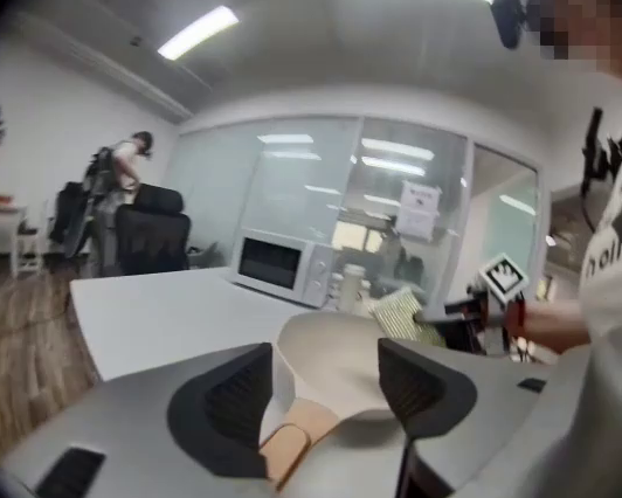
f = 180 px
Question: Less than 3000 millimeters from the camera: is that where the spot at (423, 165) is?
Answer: yes

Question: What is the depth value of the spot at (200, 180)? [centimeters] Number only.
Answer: 218.5

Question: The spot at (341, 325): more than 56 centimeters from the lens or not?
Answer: no

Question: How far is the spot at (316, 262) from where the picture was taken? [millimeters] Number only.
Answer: 647

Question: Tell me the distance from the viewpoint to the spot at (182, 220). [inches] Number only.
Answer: 42.6

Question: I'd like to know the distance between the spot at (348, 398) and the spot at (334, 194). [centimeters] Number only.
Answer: 153.0

